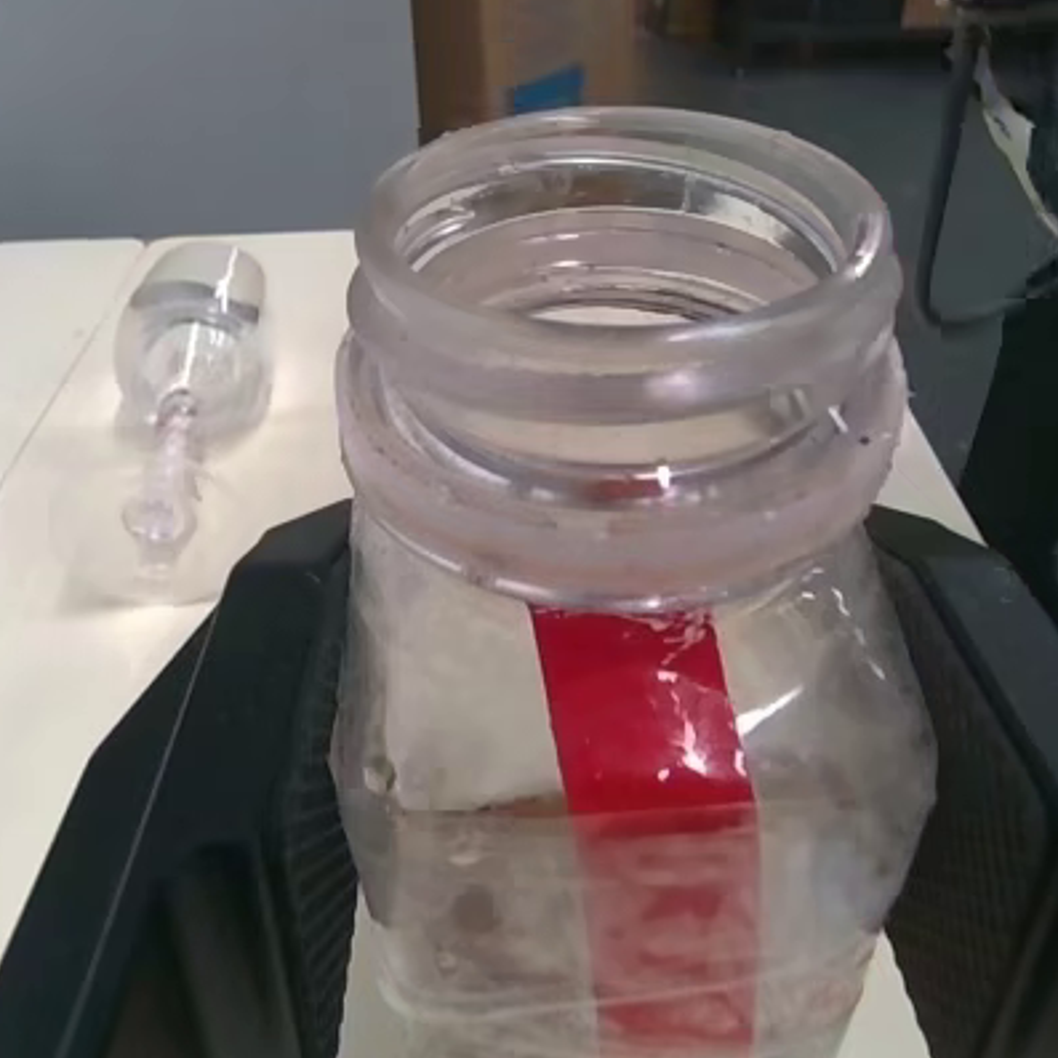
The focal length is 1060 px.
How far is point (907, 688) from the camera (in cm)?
7.3
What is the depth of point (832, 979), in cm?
7.7
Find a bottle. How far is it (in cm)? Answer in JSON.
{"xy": [635, 752], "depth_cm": 6.5}
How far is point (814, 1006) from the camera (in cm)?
7.8
